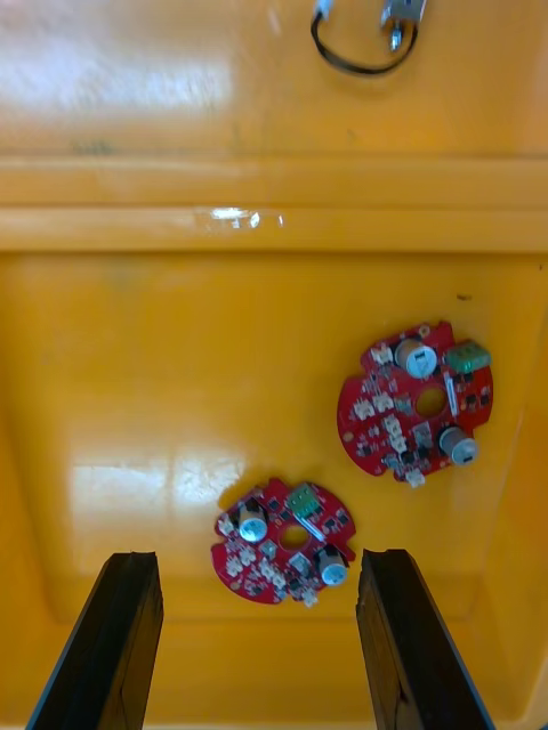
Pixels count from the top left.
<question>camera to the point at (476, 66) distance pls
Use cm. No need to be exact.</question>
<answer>19</answer>
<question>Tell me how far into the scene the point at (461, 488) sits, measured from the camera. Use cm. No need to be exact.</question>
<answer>28</answer>
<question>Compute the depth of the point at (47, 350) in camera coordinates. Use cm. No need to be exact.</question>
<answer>24</answer>
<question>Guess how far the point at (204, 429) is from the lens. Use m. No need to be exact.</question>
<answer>0.26</answer>
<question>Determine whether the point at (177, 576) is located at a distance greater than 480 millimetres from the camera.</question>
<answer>No.</answer>
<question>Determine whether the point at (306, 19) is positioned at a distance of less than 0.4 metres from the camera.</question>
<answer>Yes.</answer>
